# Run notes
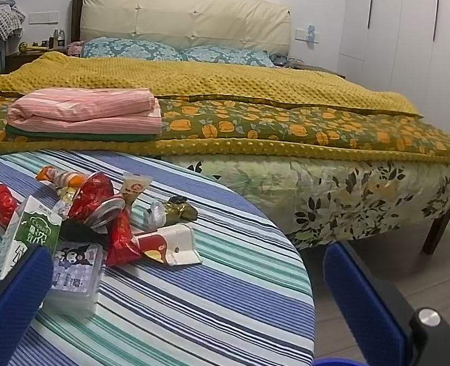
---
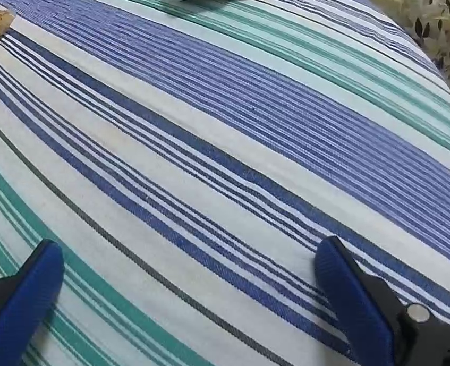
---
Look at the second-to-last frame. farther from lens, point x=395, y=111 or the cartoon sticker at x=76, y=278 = point x=395, y=111
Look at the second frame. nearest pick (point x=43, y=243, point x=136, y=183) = point x=43, y=243
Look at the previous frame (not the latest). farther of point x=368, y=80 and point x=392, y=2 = point x=368, y=80
